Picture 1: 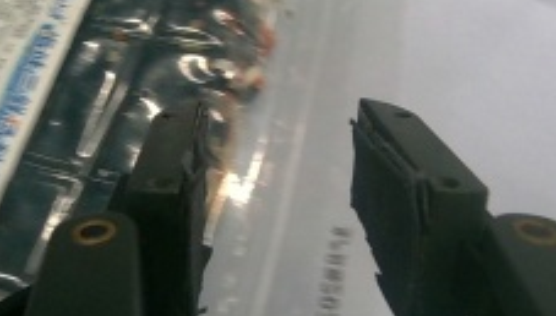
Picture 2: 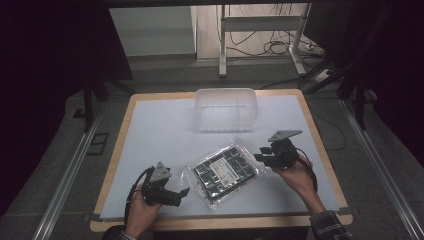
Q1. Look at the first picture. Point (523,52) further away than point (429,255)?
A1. yes

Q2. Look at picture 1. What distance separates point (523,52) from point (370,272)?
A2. 4 in

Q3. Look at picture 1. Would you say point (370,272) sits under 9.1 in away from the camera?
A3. yes

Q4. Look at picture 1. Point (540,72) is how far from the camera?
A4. 8 in

